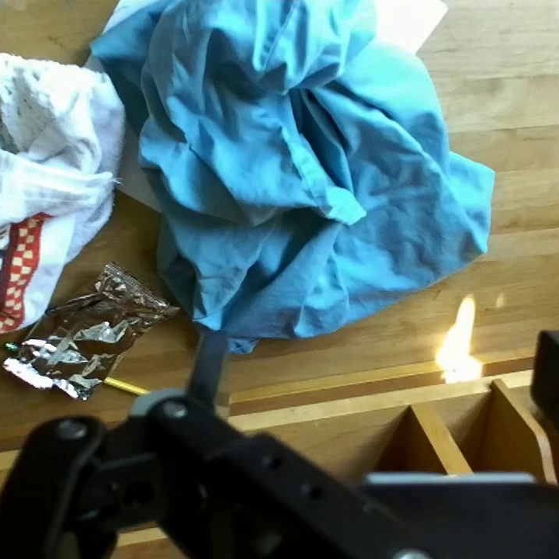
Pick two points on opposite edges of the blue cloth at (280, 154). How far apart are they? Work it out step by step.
Actual span ≈ 24.1 cm
Endpoints: (155, 193), (438, 107)
Span in pixels = √((438 − 155)² + (193 − 107)²) = 296 px
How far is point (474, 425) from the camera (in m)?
0.488
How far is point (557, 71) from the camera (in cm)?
51.9
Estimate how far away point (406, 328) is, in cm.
63.6
